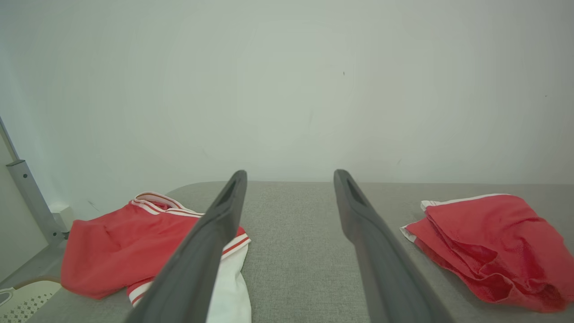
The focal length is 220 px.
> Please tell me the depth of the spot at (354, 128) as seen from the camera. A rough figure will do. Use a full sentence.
The distance from the camera to the spot at (354, 128) comes out to 24 in.
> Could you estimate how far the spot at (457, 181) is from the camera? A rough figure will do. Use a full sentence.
The spot at (457, 181) appears at a camera distance of 26 in.
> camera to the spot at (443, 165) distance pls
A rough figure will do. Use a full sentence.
Looking through the camera, the spot at (443, 165) is about 25 in away.
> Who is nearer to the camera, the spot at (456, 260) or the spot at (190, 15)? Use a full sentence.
Of the spot at (456, 260) and the spot at (190, 15), the camera is closer to the spot at (456, 260).
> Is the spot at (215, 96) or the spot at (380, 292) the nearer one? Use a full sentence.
Checking the spot at (215, 96) against the spot at (380, 292), the one with less depth is the spot at (380, 292).
